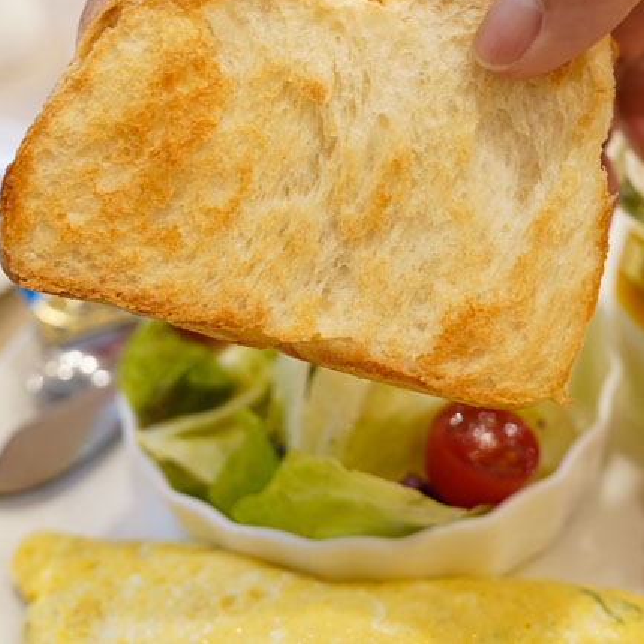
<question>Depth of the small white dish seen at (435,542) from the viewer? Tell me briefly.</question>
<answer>35.7 cm, roughly.</answer>
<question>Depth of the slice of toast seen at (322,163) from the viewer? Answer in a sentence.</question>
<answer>I'd say 33.7 cm.</answer>
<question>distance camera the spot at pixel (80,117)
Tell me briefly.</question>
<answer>Depth: 32.1 cm.</answer>
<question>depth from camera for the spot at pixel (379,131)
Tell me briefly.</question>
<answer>33.6 cm from the camera.</answer>
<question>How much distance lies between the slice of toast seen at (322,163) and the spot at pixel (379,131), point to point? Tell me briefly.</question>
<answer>Around 1.5 cm.</answer>
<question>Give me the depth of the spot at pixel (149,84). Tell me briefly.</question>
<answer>32.3 cm from the camera.</answer>
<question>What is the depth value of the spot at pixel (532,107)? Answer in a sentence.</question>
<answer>Its depth is about 33.7 cm.</answer>
